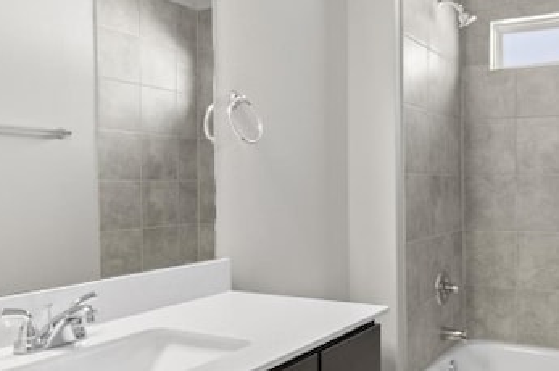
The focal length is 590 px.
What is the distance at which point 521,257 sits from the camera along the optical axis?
3.01 metres

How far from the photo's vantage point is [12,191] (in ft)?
4.53

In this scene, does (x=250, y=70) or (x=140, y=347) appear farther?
(x=250, y=70)

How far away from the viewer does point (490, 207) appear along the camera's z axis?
10.1 feet

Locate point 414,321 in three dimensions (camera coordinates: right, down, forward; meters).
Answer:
(0.59, 0.59, 2.54)

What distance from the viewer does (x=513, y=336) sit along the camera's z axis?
9.95 feet

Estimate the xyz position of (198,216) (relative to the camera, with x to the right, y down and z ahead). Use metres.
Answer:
(-0.24, 0.10, 1.85)

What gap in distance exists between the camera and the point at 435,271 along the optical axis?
2759mm

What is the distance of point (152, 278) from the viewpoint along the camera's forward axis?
1.68 metres

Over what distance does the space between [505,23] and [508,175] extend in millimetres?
812

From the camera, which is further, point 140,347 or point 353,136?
point 353,136

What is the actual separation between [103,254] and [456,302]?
6.72 ft

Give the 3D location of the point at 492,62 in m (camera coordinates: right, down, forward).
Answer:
(1.14, -0.66, 3.08)

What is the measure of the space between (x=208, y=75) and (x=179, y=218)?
0.45 m

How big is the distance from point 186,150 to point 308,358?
788 millimetres

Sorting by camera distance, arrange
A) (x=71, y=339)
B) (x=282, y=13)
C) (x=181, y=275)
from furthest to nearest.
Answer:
(x=282, y=13) > (x=181, y=275) > (x=71, y=339)

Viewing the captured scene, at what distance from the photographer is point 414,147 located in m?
2.55

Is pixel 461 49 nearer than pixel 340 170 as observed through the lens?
No

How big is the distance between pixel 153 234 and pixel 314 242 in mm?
788

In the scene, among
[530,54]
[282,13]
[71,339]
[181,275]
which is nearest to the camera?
[71,339]

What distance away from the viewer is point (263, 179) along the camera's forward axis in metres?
2.08

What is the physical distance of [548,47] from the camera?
2.95 m

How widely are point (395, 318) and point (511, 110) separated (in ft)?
4.44
